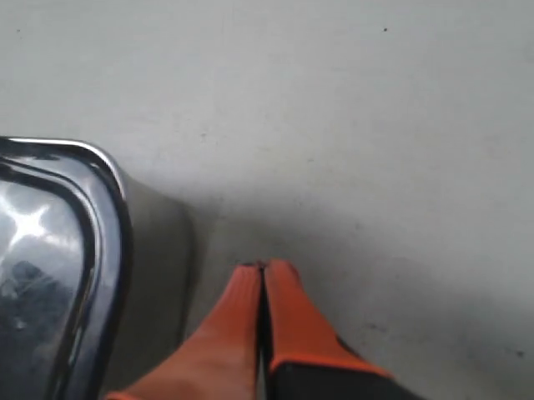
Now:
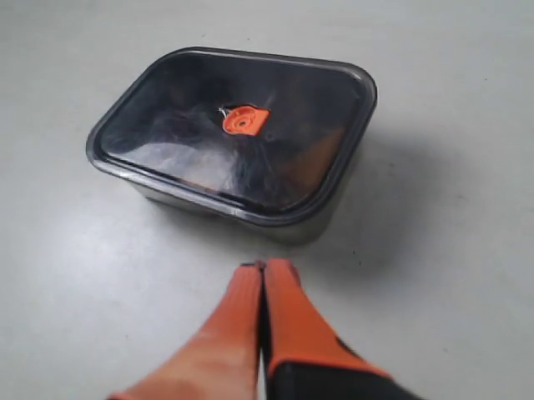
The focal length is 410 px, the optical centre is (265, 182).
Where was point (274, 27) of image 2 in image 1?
out of view
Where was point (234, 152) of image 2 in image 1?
out of view
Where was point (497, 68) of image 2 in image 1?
out of view
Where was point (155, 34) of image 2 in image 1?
out of view
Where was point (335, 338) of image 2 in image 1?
on the gripper
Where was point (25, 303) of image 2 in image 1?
out of view
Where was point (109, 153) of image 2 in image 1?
out of view
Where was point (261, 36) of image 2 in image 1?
[34, 14]
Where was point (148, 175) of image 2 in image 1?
out of view
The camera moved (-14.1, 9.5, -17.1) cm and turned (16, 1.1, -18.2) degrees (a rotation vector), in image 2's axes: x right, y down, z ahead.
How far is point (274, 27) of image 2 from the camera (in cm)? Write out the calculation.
Same point in image 1: out of view, so can't triangulate
Estimated depth ≈ 51.8 cm
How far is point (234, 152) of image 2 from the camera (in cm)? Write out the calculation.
Same point in image 1: out of view, so can't triangulate
Estimated depth ≈ 29.9 cm
